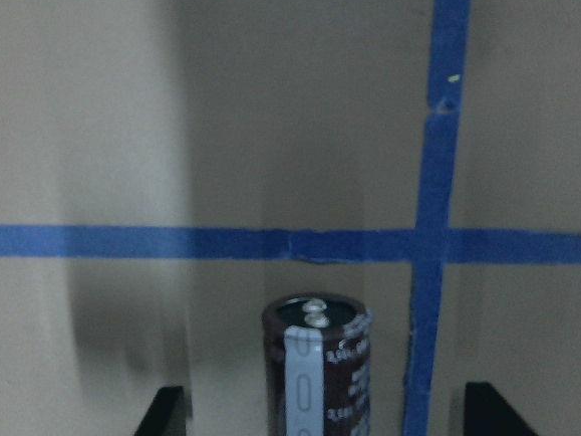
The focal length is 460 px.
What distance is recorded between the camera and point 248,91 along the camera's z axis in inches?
5.37

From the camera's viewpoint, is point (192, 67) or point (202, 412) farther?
point (202, 412)

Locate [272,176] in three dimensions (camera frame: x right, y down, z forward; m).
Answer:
(-0.006, -0.013, 0.142)

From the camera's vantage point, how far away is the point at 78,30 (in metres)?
0.131

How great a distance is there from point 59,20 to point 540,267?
16.4 centimetres

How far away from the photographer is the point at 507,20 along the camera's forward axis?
0.134 meters

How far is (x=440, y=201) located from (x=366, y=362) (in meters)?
0.054

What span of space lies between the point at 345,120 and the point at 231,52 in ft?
0.126

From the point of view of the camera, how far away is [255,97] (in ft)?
0.449

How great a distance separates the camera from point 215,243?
0.146 m

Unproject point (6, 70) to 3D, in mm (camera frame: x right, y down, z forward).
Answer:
(-82, -42, 133)

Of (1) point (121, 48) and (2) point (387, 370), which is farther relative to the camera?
(2) point (387, 370)

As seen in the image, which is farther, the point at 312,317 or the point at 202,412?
the point at 202,412

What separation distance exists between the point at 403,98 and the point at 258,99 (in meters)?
0.043

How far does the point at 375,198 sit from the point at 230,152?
0.047 metres

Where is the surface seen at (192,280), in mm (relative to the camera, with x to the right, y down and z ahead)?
(-32, 20, 148)

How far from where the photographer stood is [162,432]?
11.9cm

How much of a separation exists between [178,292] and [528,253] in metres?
0.113

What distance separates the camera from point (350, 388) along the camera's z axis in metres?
0.133

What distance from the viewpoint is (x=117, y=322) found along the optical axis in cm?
15.1

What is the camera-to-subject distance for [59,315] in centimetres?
14.9
